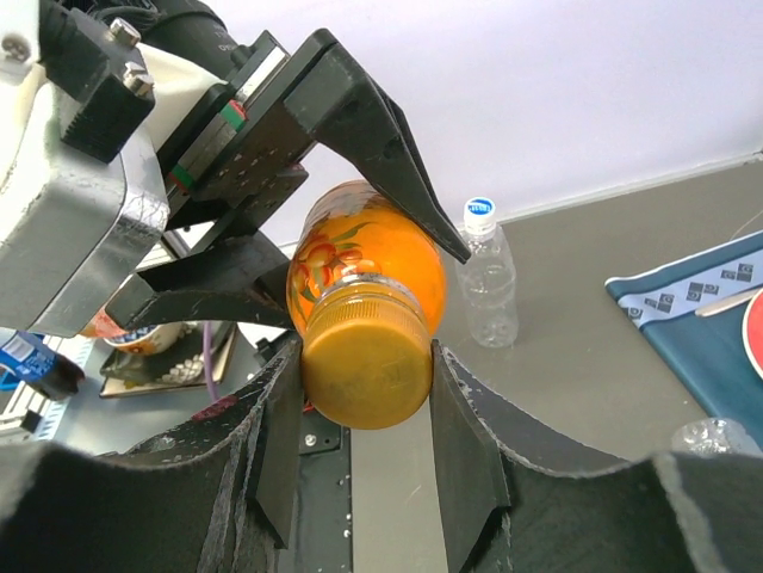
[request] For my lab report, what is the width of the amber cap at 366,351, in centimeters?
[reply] 3.6 centimeters
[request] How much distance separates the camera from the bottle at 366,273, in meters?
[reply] 0.154 meters
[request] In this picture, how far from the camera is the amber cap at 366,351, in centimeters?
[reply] 13.1 centimeters
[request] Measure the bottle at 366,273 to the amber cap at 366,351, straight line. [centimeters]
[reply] 3.2 centimeters
